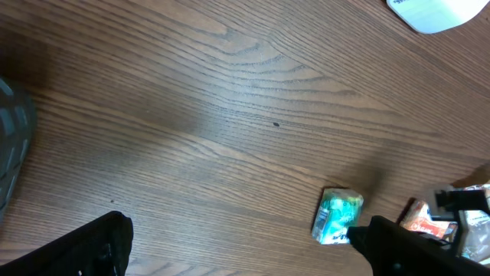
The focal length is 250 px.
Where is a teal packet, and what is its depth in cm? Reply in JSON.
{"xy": [341, 203], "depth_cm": 32.3}
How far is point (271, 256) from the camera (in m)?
0.35
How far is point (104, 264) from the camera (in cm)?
8.4
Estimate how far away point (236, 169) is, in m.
0.30
